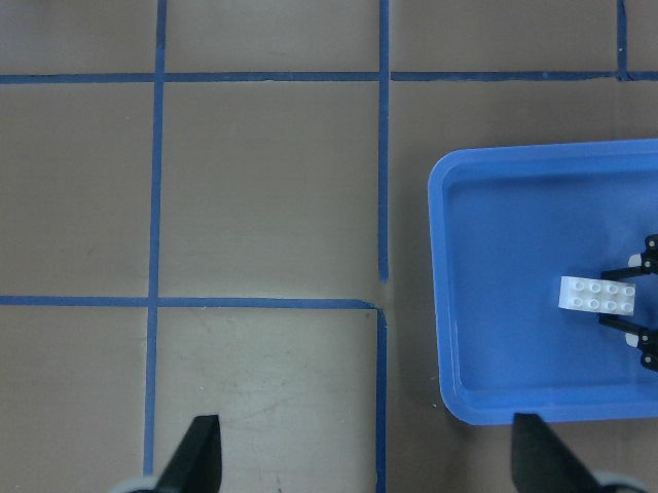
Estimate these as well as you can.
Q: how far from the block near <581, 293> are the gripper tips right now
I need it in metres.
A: 0.384 m
